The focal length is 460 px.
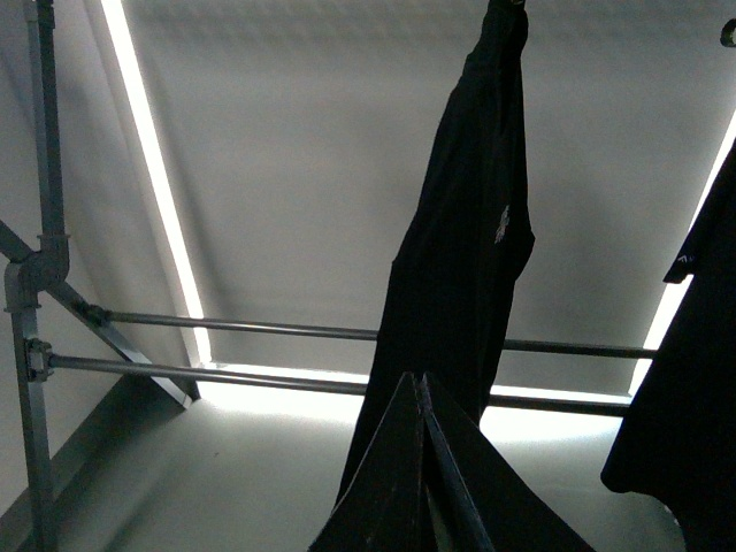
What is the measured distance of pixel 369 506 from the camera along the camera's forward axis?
0.063m

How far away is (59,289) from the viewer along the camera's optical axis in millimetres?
995

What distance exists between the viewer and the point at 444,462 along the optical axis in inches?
2.92

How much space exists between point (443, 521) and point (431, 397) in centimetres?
2.1

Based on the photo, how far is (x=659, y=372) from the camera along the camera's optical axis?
753 millimetres

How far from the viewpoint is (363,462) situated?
71 millimetres

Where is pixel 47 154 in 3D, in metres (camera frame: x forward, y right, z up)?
(0.910, -0.645, 0.256)

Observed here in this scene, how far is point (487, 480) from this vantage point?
67mm

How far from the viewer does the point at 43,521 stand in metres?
1.027

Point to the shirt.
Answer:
[460, 230]

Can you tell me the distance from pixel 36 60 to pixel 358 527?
1.115 m

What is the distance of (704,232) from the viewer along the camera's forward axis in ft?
2.072

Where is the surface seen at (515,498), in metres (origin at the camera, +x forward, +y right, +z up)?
(0.064, 0.021, -0.030)

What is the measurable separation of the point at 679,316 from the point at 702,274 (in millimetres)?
83
